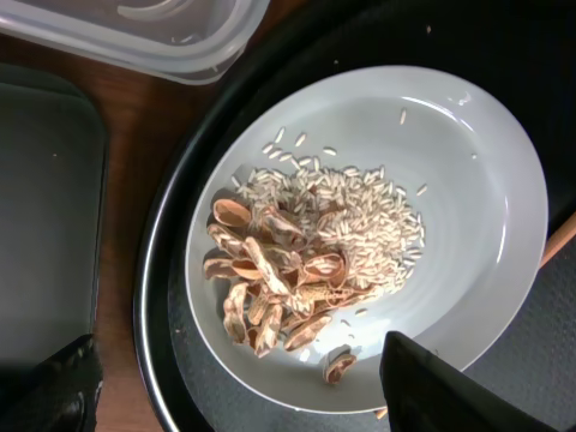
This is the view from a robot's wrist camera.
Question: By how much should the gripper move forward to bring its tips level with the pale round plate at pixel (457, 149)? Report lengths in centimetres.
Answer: 12.2 cm

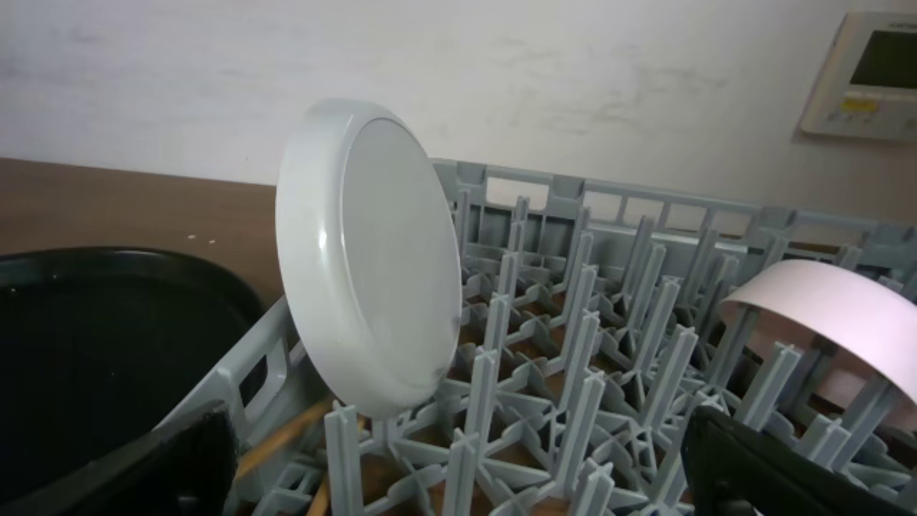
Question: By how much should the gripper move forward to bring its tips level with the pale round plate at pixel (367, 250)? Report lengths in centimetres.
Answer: 12.6 cm

